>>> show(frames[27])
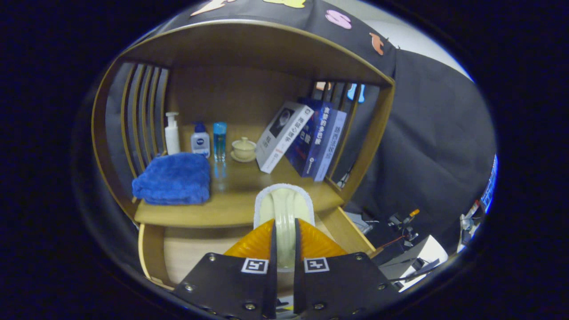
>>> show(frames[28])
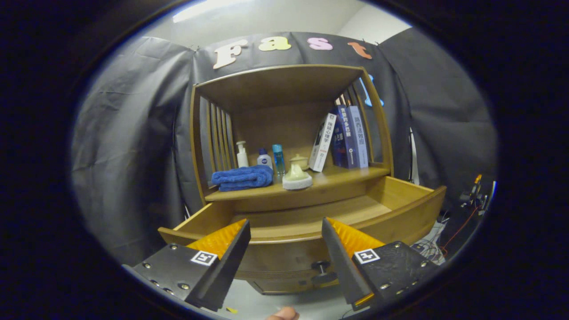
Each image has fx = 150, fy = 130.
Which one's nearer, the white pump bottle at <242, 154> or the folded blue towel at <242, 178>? the folded blue towel
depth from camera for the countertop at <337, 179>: 35.7 cm
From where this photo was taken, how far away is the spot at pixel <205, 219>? 28.2 cm
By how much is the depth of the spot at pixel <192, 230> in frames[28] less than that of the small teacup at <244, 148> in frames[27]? 19.7 cm
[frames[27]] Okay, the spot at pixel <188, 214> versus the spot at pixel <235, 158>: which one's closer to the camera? the spot at pixel <188, 214>
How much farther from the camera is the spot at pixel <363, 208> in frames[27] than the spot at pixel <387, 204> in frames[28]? 71.5 cm
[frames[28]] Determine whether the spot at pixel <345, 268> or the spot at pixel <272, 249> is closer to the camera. the spot at pixel <345, 268>
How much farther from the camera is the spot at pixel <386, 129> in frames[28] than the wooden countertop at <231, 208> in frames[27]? 5.9 cm
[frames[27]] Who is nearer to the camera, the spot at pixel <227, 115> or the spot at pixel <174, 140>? the spot at pixel <174, 140>
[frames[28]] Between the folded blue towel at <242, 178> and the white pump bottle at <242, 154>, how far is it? 24.1 cm
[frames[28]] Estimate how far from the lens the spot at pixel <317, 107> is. 66.6 cm
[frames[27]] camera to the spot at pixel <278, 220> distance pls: 13.2 cm
